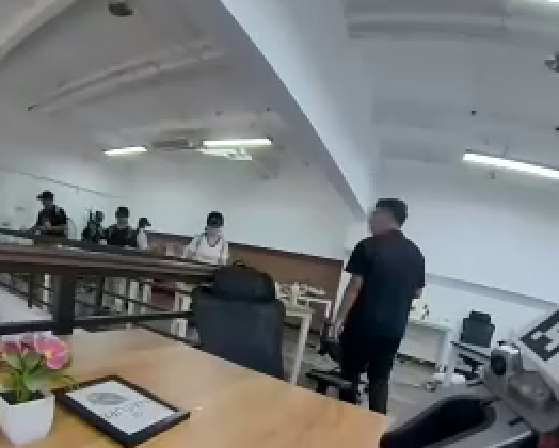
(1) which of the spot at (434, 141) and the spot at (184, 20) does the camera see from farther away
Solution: spot at (434, 141)
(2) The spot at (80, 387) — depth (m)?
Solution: 0.46
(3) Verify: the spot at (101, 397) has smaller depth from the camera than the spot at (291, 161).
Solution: Yes
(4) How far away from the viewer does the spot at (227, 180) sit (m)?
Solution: 5.82
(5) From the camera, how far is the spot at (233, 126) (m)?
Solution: 5.21
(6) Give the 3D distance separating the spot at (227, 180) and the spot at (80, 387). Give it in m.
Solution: 5.49
